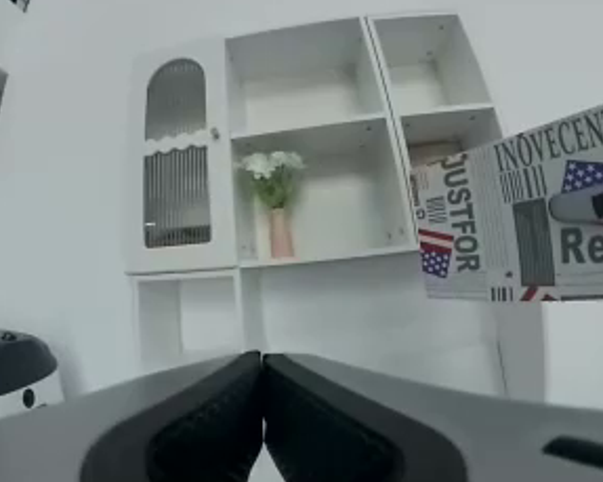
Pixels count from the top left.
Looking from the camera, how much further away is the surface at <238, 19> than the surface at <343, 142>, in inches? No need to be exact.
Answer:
6 in
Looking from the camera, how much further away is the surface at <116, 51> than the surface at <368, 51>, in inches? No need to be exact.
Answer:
11 in
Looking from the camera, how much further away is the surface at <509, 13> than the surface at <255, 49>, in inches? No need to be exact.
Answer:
5 in
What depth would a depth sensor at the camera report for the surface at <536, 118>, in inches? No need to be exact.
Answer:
36 in
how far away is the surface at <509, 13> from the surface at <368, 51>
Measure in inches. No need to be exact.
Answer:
30 in
